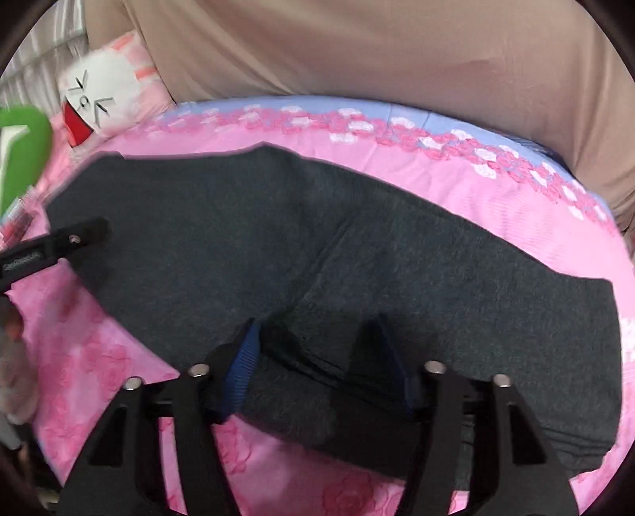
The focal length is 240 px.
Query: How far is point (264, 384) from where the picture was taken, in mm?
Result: Around 93 mm
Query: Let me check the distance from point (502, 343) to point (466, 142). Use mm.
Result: Around 319 mm
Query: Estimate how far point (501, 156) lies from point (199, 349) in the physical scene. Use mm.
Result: Around 427 mm
